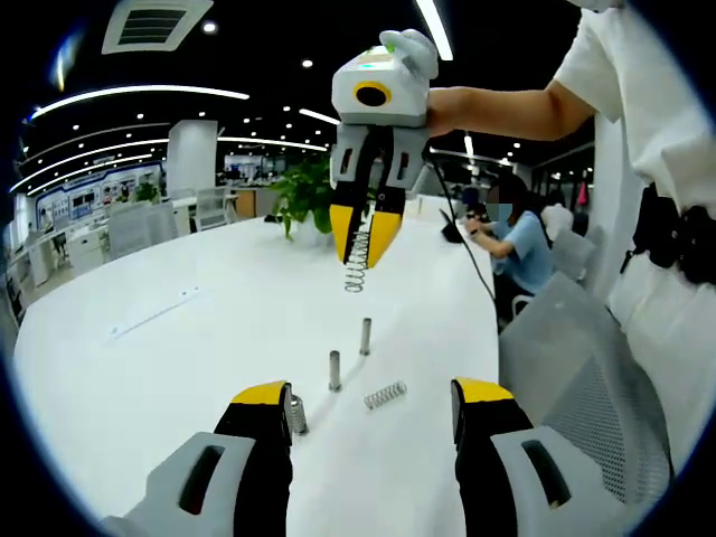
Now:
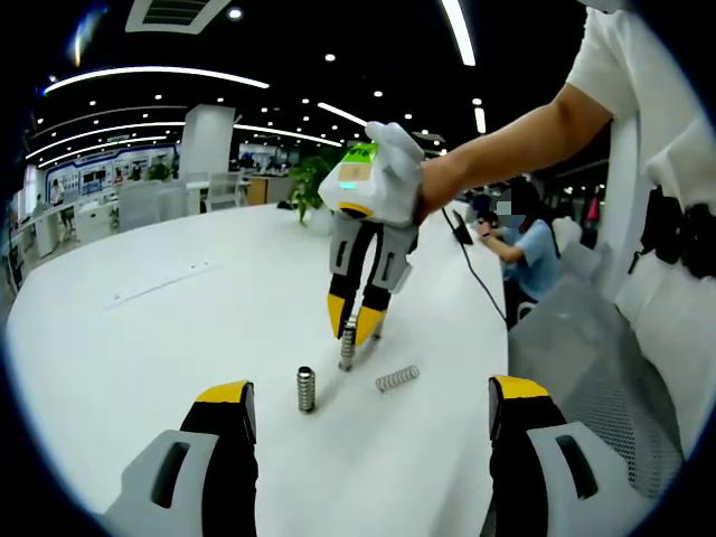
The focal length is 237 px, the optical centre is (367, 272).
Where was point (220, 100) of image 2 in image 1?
[202, 114]
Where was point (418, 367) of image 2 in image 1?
[406, 382]
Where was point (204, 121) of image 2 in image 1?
[187, 136]
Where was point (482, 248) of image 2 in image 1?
[472, 245]
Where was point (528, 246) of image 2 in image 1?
[518, 239]
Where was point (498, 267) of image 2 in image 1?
[488, 264]
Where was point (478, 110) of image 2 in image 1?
hidden
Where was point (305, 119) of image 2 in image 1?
[288, 126]
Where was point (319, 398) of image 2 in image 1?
[311, 420]
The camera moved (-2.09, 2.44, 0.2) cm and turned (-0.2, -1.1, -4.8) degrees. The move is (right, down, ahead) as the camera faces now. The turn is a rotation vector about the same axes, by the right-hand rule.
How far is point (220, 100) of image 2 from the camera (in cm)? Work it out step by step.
Match in image 1: (202, 114)
Lens distortion: too large to triangulate
Estimated depth ~ 354.3 cm
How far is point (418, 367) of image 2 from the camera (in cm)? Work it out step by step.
Match in image 1: (406, 382)
Lens distortion: too large to triangulate
Estimated depth ~ 28.2 cm
